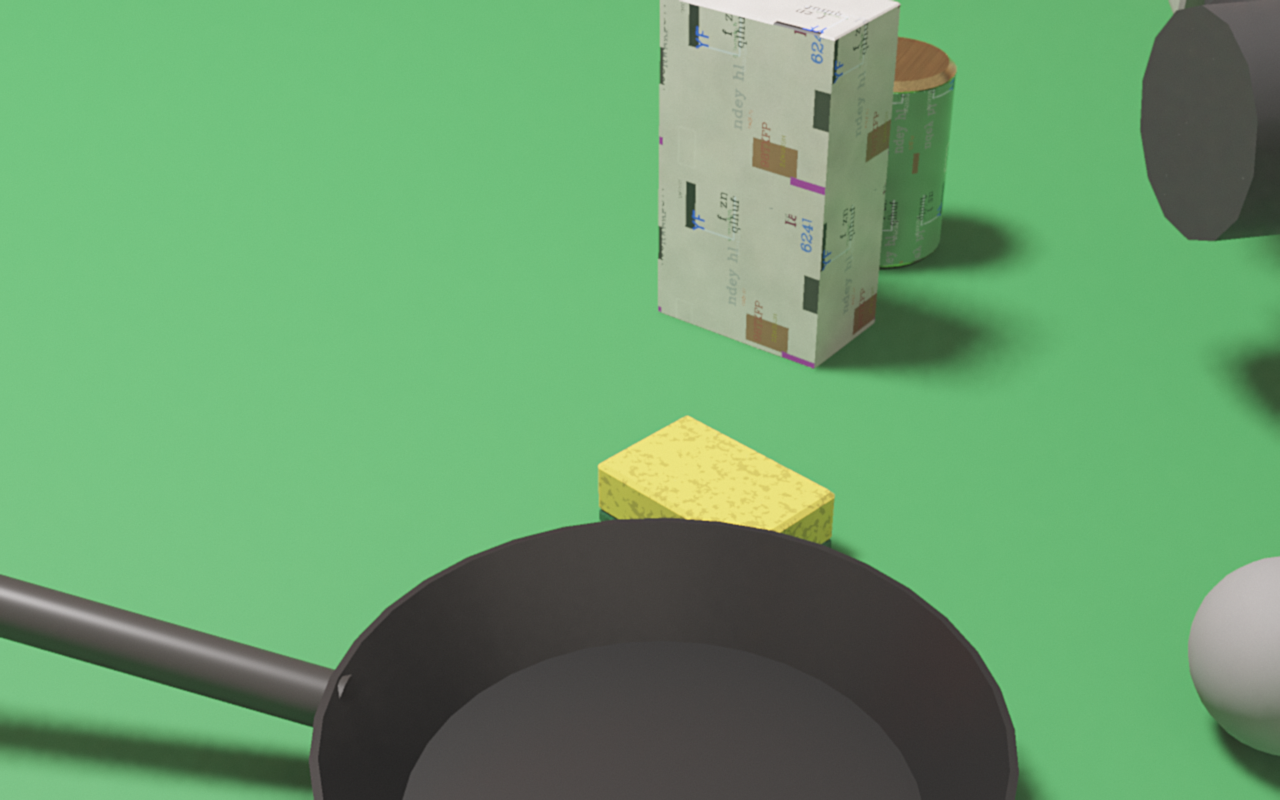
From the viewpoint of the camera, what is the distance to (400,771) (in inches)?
25.62

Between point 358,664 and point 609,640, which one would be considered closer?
point 358,664

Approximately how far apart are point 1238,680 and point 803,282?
0.318 m

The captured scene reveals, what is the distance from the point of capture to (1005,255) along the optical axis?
39.68 inches

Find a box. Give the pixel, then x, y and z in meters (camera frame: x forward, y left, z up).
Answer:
(774, 168), at (0.863, -0.064, 0.111)

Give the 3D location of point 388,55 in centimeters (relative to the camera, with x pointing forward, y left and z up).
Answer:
(126.0, 17.5, 24.0)

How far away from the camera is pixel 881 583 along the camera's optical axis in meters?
0.687

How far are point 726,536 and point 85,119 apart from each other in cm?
64.1

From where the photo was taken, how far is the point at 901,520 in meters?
0.795

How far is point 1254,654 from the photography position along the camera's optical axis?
635 millimetres

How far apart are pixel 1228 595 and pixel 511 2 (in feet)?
2.779

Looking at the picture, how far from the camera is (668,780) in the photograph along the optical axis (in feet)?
2.144

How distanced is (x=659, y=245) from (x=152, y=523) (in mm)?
295

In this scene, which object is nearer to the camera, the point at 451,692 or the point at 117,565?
the point at 451,692

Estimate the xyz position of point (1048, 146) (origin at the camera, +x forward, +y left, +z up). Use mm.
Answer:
(1132, -256, 159)

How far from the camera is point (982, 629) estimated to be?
0.732 meters

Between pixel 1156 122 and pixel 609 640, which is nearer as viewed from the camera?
pixel 609 640

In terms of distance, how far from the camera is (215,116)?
117.0cm
